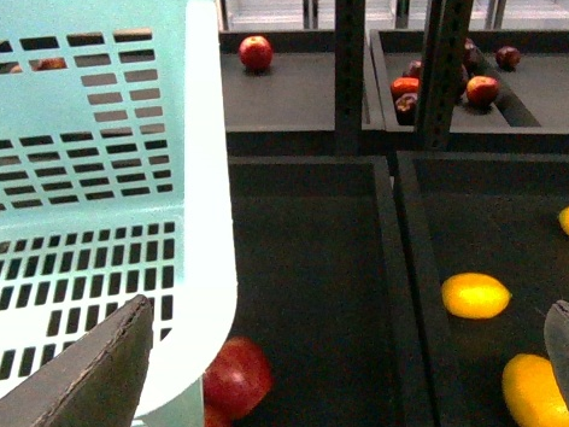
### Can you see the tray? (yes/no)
yes

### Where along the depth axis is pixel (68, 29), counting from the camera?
32.1 centimetres

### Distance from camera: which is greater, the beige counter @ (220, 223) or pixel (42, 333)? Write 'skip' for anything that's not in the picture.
skip

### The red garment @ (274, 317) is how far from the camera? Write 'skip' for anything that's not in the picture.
skip

